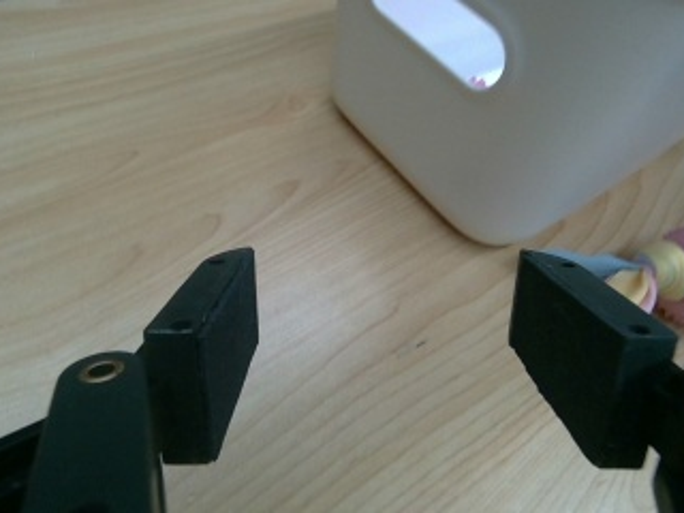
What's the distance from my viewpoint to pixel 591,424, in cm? Approximately 7 centimeters.
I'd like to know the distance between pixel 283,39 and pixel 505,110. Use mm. Roughly 212 millimeters.
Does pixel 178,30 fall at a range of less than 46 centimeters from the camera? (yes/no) Yes.
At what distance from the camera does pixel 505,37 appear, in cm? 17 centimeters from the camera.
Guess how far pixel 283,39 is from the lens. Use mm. Roughly 343 millimeters.
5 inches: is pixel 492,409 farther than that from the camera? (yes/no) Yes.
